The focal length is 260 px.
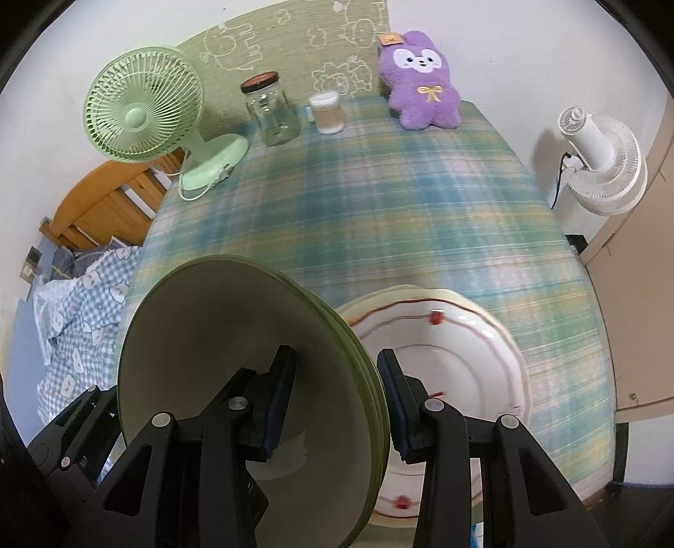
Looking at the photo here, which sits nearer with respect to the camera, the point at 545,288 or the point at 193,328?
the point at 193,328

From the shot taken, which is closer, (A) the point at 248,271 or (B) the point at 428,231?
(A) the point at 248,271

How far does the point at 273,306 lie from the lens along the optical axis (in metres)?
0.105

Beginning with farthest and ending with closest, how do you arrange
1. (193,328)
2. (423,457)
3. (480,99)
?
(480,99) > (193,328) > (423,457)

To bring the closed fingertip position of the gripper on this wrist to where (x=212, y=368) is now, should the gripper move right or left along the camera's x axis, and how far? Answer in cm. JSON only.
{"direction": "left", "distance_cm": 6.7}

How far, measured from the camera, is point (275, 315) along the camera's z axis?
4.28 inches

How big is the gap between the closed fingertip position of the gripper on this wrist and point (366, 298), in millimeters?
103

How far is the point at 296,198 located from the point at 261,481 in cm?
34.3

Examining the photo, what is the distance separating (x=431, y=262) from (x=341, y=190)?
6.45 inches

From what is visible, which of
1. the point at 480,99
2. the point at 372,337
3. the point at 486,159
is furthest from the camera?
the point at 480,99

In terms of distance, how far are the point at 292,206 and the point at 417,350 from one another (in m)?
0.256

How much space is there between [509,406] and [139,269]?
0.554 metres

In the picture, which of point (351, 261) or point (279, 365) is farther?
point (351, 261)

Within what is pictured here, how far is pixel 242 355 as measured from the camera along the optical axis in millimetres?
124

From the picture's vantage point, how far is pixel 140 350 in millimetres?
99

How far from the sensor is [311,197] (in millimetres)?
353

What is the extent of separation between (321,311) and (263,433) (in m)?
0.042

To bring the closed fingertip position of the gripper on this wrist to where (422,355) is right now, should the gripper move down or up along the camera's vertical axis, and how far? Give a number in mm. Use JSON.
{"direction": "down", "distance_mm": 21}

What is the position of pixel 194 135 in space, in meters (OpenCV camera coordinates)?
(-0.277, -0.300, 0.391)

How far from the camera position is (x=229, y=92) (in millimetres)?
420

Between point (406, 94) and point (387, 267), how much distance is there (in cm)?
32.5

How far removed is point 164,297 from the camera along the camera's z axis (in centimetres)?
10.0

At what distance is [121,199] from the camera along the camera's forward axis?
0.607m

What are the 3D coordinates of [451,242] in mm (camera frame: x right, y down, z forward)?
(137, -54, 280)

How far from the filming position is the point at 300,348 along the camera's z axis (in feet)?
0.363

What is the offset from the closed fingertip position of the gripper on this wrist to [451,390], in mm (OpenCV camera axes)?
(98, 50, 64)

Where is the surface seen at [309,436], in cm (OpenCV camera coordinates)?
(-1.3, 7.4, 11.5)
